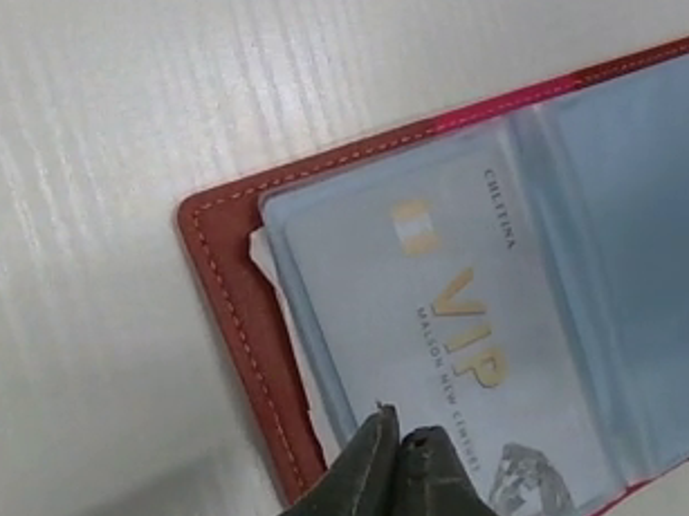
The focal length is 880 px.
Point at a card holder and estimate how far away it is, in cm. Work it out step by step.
Location: (555, 268)
Edge pixels: (544, 84), (668, 469)
Apparent size = √((668 - 544)² + (469 - 84)²) = 404 px
Real size ≈ 9.9 cm
Depth = focal length · real size / apparent size = 880 · 9.9 / 404 = 21.6 cm
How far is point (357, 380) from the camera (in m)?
0.18
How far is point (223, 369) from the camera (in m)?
0.17
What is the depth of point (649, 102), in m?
0.21
